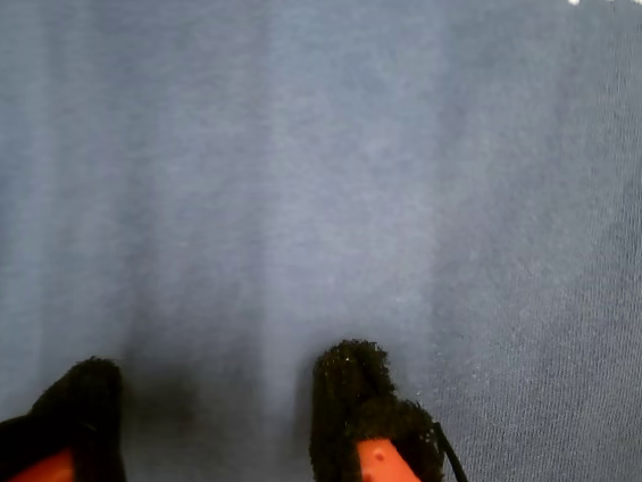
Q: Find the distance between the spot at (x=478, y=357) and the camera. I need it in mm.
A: Roughly 108 millimeters.
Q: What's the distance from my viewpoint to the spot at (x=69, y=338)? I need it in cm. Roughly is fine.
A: 11 centimeters, roughly.
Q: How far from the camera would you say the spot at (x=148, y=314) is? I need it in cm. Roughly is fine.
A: Estimated at 11 centimeters.
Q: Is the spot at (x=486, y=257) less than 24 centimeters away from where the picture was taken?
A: yes
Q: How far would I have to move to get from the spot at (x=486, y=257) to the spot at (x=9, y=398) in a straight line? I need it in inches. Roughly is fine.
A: Looks like 6 inches.
